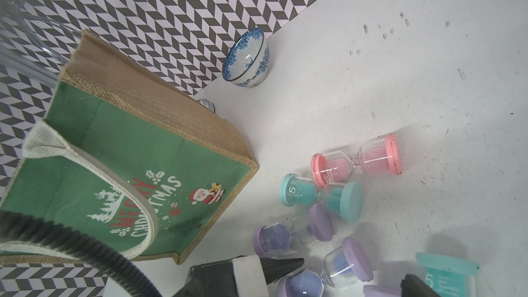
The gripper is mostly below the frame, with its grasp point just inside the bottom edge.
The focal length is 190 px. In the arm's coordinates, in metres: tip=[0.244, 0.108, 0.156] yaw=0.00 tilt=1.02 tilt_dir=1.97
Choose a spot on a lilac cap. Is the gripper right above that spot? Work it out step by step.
Lilac cap: at (356, 258)
Where the gripper would land: (363, 283)
Gap right in the picture ≈ 0.000 m
Gap up in the picture ≈ 0.022 m
Picture right, in the arm's axes = (cos(yaw), sin(yaw)) = (cos(0.00), sin(0.00)) = (1.000, 0.000)
Picture up, in the arm's axes = (-sin(yaw), cos(yaw)) = (0.000, 1.000)
Move = gap right × picture right + gap up × picture up = 0.000 × (1.000, 0.000) + 0.022 × (0.000, 1.000) = (0.000, 0.022) m
New position = tip + move = (0.244, 0.108) + (0.000, 0.022) = (0.244, 0.130) m
Distance to move = √(0.000² + 0.022²) = 0.022 m
Lined up (within 0.02 m)? 0.022 ≥ 0.02, so no
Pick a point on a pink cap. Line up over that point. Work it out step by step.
Pink cap: at (391, 147)
Where the gripper would land: (363, 283)
Gap right in the picture ≈ 0.054 m
Gap up in the picture ≈ 0.122 m
Picture right, in the arm's axes = (cos(yaw), sin(yaw)) = (cos(0.00), sin(0.00)) = (1.000, 0.000)
Picture up, in the arm's axes = (-sin(yaw), cos(yaw)) = (0.000, 1.000)
Move = gap right × picture right + gap up × picture up = 0.054 × (1.000, 0.000) + 0.122 × (0.000, 1.000) = (0.054, 0.122) m
New position = tip + move = (0.244, 0.108) + (0.054, 0.122) = (0.298, 0.230) m
Distance to move = √(0.054² + 0.122²) = 0.133 m
Already lined up (within 0.02 m)? 0.133 ≥ 0.02, so no
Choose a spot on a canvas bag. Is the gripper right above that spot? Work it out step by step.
Canvas bag: at (135, 166)
Where the gripper would land: (363, 283)
Gap right in the picture ≈ -0.230 m
Gap up in the picture ≈ 0.123 m
Picture right, in the arm's axes = (cos(yaw), sin(yaw)) = (cos(0.00), sin(0.00)) = (1.000, 0.000)
Picture up, in the arm's axes = (-sin(yaw), cos(yaw)) = (0.000, 1.000)
Move = gap right × picture right + gap up × picture up = -0.230 × (1.000, 0.000) + 0.123 × (0.000, 1.000) = (-0.230, 0.123) m
New position = tip + move = (0.244, 0.108) + (-0.230, 0.123) = (0.014, 0.231) m
Distance to move = √((-0.230)² + 0.123²) = 0.261 m
Lined up (within 0.02 m)? 0.261 ≥ 0.02, so no
